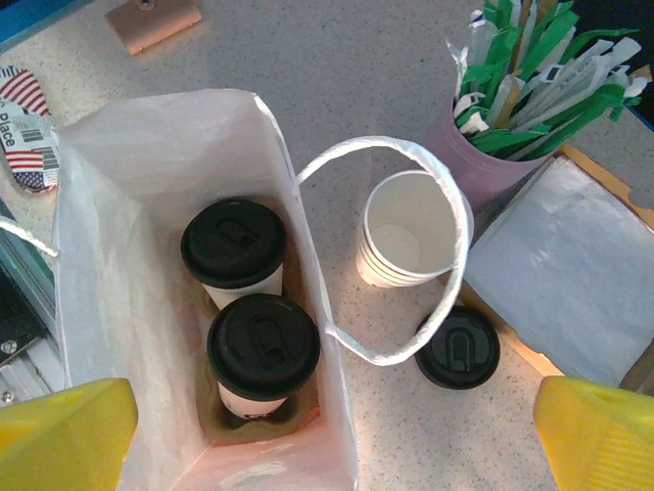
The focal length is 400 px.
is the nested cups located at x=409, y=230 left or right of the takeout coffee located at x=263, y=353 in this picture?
right

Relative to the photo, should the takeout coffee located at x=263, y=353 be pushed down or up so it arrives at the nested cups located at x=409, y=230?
up

